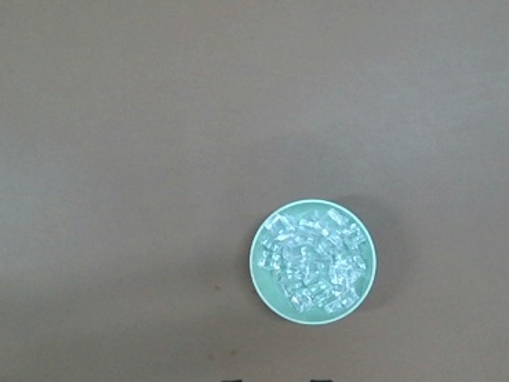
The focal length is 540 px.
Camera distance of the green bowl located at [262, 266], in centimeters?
58.4 centimeters.
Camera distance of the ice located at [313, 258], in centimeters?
58.1 centimeters.
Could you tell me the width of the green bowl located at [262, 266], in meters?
0.134 meters.
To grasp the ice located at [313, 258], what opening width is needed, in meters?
0.115 meters.
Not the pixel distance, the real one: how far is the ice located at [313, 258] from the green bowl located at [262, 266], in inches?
2.2 inches.
